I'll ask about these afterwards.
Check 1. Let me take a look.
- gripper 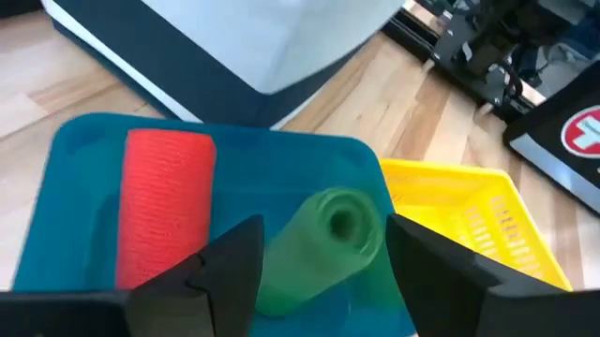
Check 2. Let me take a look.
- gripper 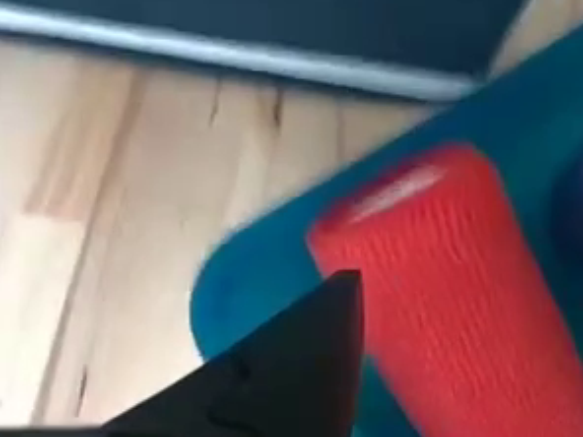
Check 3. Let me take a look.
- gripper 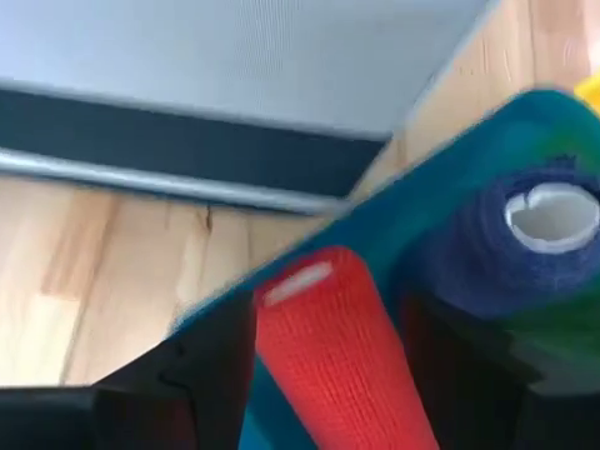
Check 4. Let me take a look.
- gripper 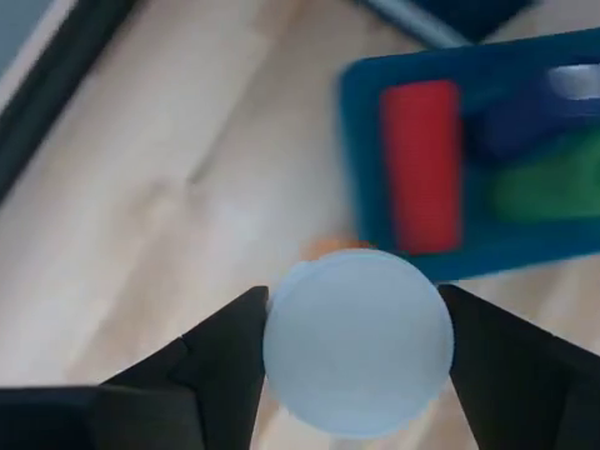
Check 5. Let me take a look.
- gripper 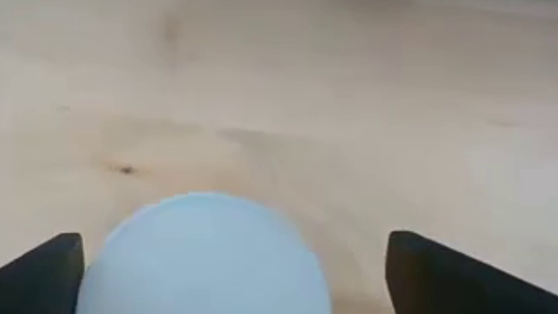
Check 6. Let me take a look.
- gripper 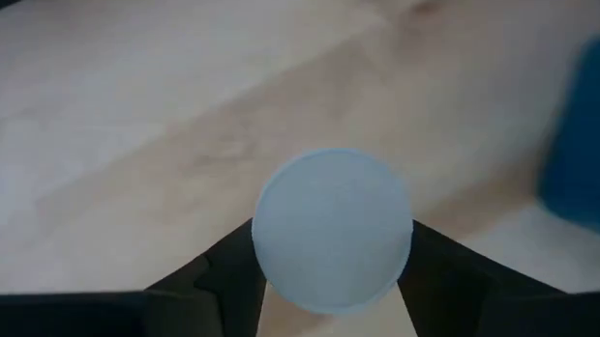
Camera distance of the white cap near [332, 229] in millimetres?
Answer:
82
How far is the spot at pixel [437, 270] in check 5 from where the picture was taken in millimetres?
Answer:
94
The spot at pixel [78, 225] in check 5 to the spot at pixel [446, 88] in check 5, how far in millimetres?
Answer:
118
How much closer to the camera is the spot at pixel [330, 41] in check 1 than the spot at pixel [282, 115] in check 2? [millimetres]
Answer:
52
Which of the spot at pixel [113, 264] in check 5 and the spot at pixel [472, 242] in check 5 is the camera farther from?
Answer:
spot at pixel [472, 242] in check 5
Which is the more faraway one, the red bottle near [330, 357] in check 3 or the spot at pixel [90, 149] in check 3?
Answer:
spot at pixel [90, 149] in check 3
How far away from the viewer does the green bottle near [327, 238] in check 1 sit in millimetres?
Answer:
122
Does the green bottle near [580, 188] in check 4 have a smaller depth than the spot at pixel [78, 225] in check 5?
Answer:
Nope
